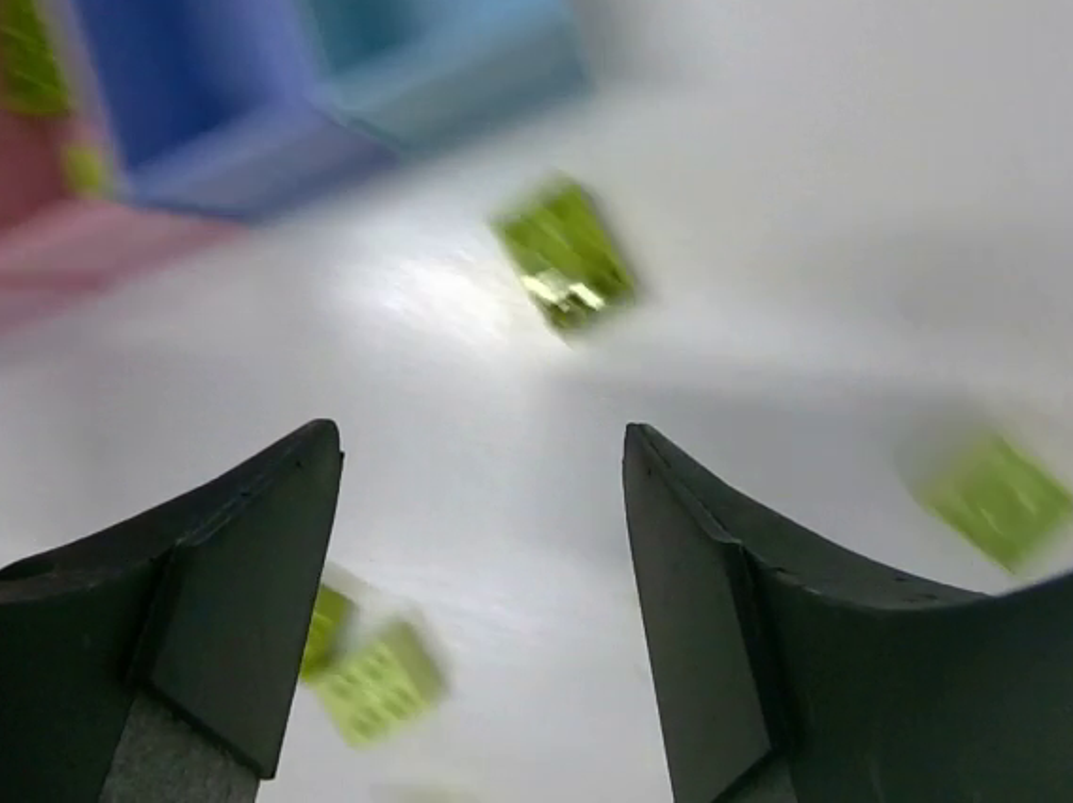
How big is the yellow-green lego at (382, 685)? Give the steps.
Physical span ≈ 4.3 cm
Edges: (332, 718), (429, 655)
Span in the image = √((429 − 332)² + (718 − 655)²) = 116 px
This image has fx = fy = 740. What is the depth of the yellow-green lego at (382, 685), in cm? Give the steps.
Distance from the camera = focal length × physical span ÷ span in the image = 740 × 4.3 ÷ 116 = 27.4 cm
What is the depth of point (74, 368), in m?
0.32
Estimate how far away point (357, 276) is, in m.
0.29
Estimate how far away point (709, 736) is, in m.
0.09
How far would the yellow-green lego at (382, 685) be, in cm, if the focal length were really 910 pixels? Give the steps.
Distance from the camera = focal length × physical span ÷ span in the image = 910 × 4.3 ÷ 116 = 33.7 cm
